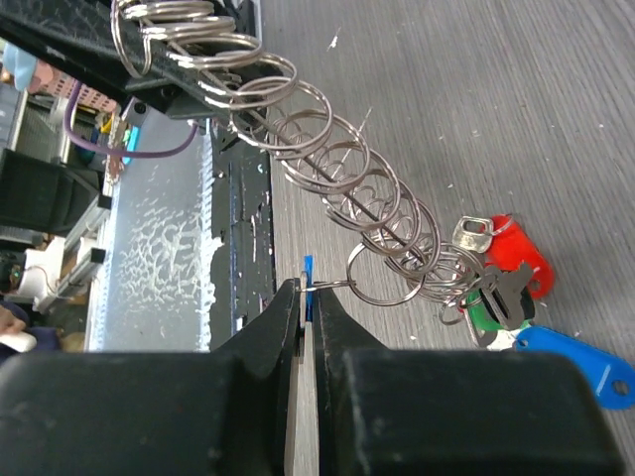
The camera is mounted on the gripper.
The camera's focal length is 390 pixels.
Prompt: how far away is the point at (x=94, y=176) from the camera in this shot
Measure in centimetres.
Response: 286.3 centimetres

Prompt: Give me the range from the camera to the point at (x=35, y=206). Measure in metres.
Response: 2.577 metres

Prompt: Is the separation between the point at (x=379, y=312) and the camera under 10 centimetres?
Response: no

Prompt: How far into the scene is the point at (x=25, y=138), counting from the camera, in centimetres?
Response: 341.8 centimetres

